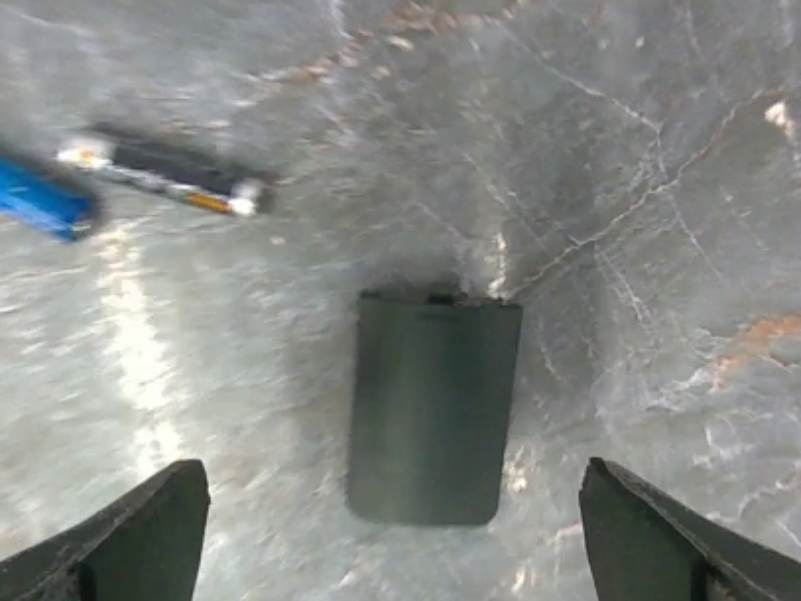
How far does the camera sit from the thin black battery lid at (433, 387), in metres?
0.183 m
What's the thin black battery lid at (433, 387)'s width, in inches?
1.5 in
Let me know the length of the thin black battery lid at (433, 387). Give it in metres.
0.058 m
